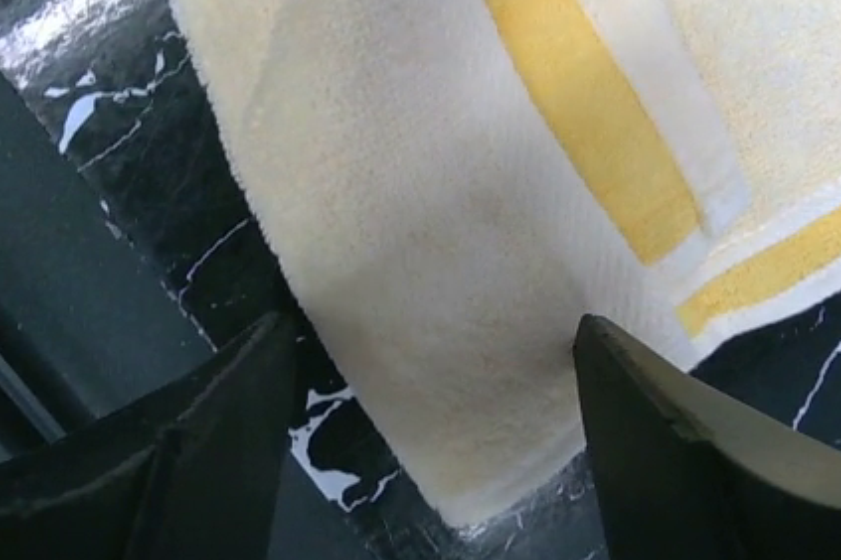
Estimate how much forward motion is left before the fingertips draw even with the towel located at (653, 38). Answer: 5.1 centimetres
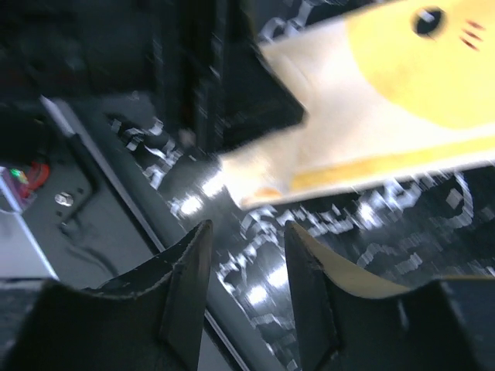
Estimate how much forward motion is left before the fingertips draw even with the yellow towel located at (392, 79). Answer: 13.0 centimetres
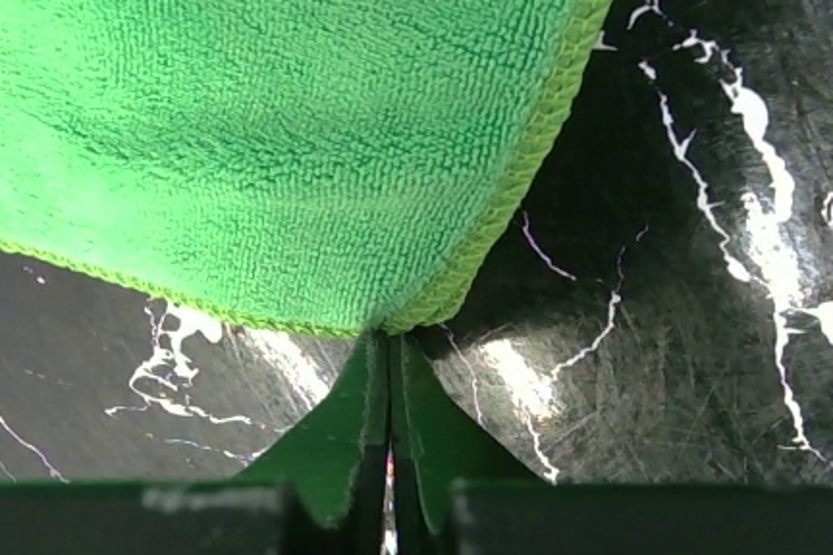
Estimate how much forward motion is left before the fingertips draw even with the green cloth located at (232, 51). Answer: 2.2 centimetres
